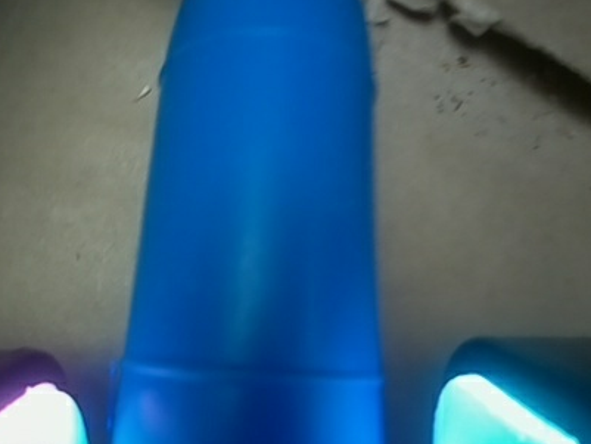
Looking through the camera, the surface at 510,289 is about 9.4 centimetres away.
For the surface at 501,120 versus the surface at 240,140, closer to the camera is the surface at 240,140.
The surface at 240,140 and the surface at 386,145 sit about 4.3 centimetres from each other.
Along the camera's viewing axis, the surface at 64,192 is 8.5 centimetres out.
